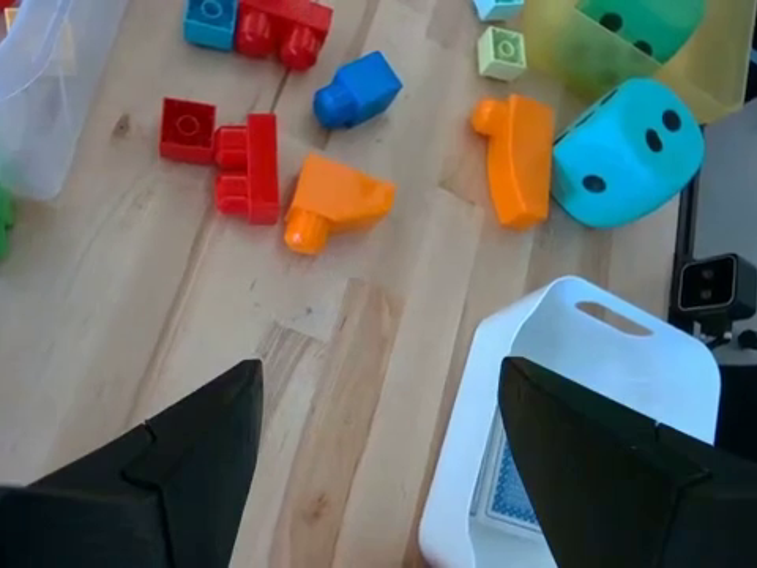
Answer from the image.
To measure how far the orange block at (514, 120) is from the gripper, holding the tape's zero end at the orange block at (514, 120), which way would the tape run as seen from the camera, left or right?
A) left
B) right
A)
Suppose a grasp at the current spot misses the red block at (245, 142). Seen from the camera, which side of the red block at (245, 142) did the empty grasp land on, left or right?
A) left
B) right
B)
Moving the center of a region of interest from the blue block at (354, 100) over to the orange block at (514, 120), is the horizontal move to the right or left?
A) left
B) right
B)
